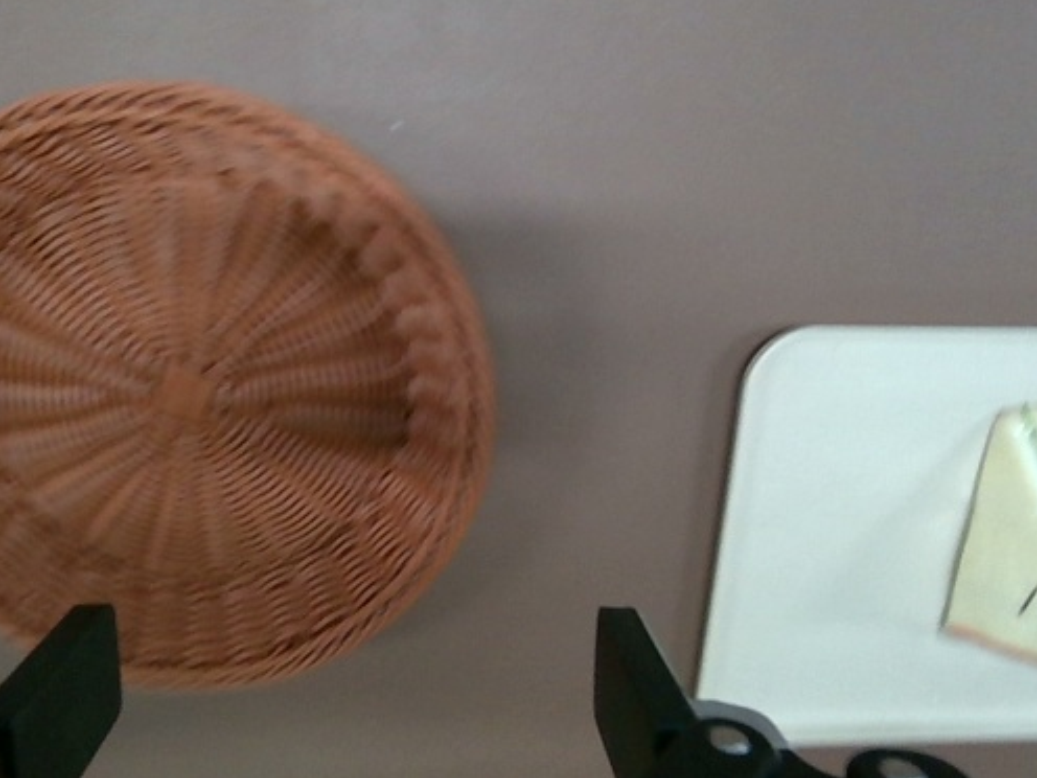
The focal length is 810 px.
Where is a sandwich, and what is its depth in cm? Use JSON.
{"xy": [1023, 548], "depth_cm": 43.3}
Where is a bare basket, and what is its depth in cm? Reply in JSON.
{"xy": [166, 379], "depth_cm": 40.4}
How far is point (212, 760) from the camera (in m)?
0.491
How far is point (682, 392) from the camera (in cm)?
43.8
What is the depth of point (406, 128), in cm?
38.9
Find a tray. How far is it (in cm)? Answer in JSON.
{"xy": [837, 536], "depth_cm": 46.8}
